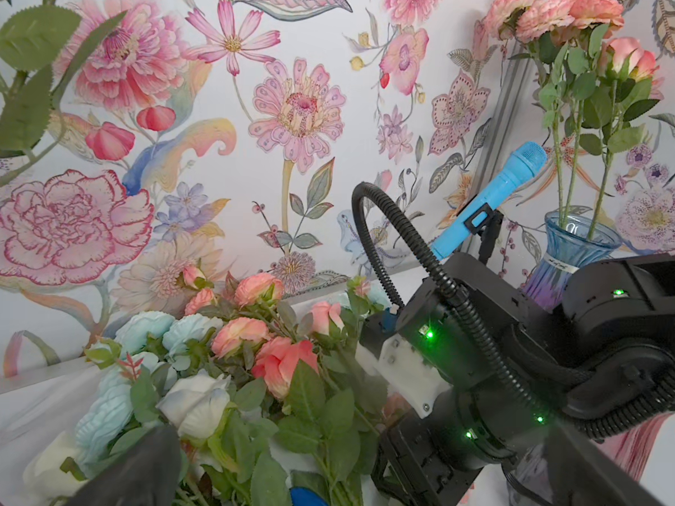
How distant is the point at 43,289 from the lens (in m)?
0.46

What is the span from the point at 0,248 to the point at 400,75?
55.4 cm

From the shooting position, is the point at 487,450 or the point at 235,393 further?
the point at 235,393

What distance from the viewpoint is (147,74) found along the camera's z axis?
41.1cm

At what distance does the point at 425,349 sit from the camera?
229 millimetres

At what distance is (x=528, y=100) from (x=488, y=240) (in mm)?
345

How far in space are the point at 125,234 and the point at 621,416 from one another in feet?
1.64

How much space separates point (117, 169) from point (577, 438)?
47.9 centimetres

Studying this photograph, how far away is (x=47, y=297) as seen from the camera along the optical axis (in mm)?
462

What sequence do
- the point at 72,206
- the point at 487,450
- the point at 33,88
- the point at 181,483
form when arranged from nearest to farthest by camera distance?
the point at 33,88 < the point at 487,450 < the point at 181,483 < the point at 72,206

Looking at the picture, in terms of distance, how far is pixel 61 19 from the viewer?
0.571 ft

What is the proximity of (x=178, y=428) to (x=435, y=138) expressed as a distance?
0.60 meters

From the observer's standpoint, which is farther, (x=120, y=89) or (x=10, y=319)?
(x=10, y=319)

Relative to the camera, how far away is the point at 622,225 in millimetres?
647

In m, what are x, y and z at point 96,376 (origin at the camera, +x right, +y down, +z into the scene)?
(-0.278, 0.133, 0.467)

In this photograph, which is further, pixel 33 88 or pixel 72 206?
pixel 72 206

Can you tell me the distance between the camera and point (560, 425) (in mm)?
90

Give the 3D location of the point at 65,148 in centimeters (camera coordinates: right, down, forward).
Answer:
(-27.7, -10.1, 40.4)

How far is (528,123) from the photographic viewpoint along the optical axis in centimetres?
75.5

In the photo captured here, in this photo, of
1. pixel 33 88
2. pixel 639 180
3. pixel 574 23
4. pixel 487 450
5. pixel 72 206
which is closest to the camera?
pixel 33 88

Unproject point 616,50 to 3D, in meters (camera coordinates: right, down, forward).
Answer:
(0.394, -0.267, 0.493)

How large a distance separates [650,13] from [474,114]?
1.013 feet

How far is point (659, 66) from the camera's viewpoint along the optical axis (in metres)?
0.56
